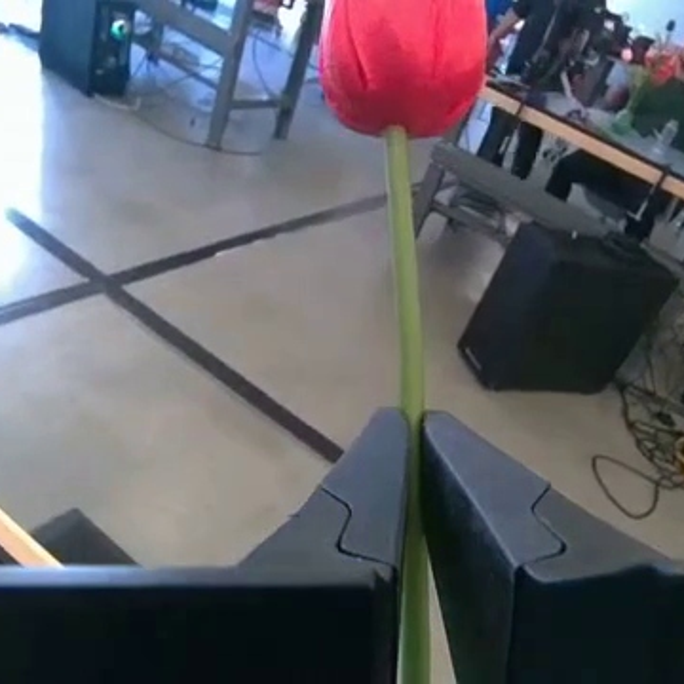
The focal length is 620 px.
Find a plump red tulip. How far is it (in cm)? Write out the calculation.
Location: (403, 46)
Edge pixels: (320, 68), (483, 68)
Apparent size = 483 - 320 = 163 px
Real size ≈ 3.2 cm
Distance = focal length · real size / apparent size = 620 · 3.2 / 163 = 12.2 cm
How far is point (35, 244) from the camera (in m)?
1.99
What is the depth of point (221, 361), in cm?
184.7
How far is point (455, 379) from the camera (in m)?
2.24
